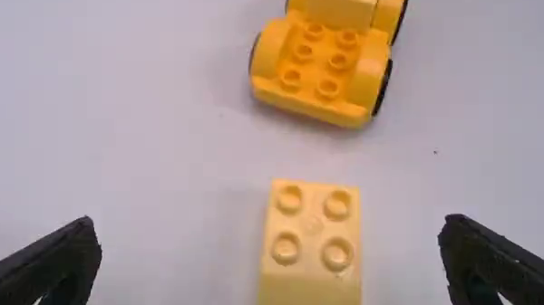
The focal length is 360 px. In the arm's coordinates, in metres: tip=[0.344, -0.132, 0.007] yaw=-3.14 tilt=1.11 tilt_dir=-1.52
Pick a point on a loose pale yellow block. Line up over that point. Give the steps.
Loose pale yellow block: pixel (311, 285)
Spot straight below the gripper: (276, 256)
Error right in the picture ≈ 0.010 m
Error up in the picture ≈ -0.008 m
Picture right, in the arm's axes = (cos(yaw), sin(yaw)) = (cos(-3.14), sin(-3.14)) = (-1.000, -0.002)
Picture up, in the arm's axes = (-sin(yaw), cos(yaw)) = (0.002, -1.000)
Move = error right × picture right + error up × picture up = 0.010 × (-1.000, -0.002) + (-0.008) × (0.002, -1.000) = (-0.010, 0.008) m
Target = tip + move = (0.344, -0.132) + (-0.010, 0.008) = (0.334, -0.124) m
Length of the move = √((-0.010)² + 0.008²) = 0.013 m
Lined up before the move (within 0.02 m)? 0.013 < 0.02, so yes
